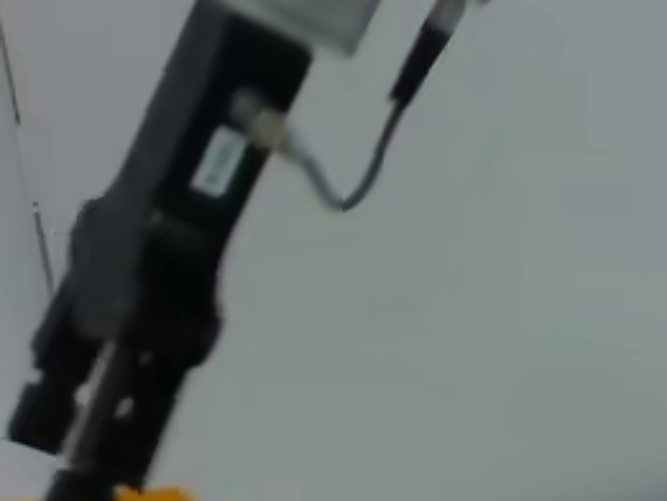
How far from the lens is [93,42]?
0.791 meters

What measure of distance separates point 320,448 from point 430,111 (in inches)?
7.06

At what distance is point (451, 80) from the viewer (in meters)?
0.753

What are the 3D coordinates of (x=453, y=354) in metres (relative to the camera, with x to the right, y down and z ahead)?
(0.059, 0.051, 0.770)

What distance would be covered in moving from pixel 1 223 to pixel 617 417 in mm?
318

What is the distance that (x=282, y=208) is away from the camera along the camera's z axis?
780 millimetres

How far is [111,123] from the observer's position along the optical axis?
0.795 meters

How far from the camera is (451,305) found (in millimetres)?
767

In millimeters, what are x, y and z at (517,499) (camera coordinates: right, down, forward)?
(91, 124, 772)

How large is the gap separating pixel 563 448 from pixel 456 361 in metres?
0.067

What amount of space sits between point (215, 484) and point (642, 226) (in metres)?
0.254

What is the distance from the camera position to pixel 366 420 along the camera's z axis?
0.784 meters

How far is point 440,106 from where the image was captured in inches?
29.73

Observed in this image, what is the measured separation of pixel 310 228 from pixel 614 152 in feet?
0.494

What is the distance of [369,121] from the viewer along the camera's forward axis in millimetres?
765

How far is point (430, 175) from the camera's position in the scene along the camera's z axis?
76.1 centimetres

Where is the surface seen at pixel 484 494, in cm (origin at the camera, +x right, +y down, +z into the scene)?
(7.5, 12.2, 77.5)
